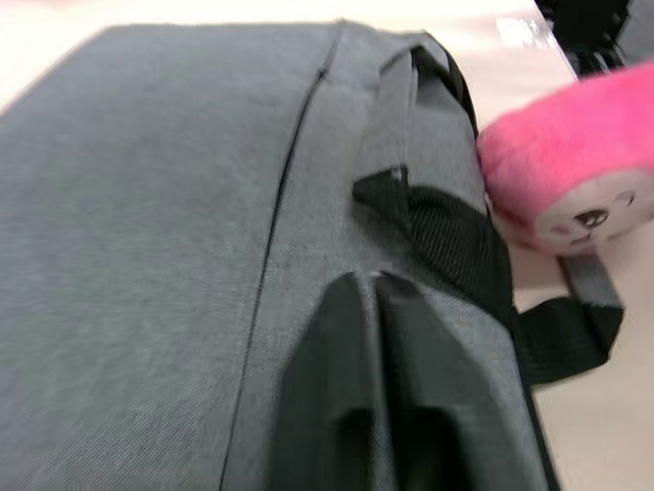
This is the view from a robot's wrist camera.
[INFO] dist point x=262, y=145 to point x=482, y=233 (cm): 8.2
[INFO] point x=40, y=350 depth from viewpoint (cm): 10.3
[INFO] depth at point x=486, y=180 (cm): 15.4
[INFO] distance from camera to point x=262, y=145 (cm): 14.6
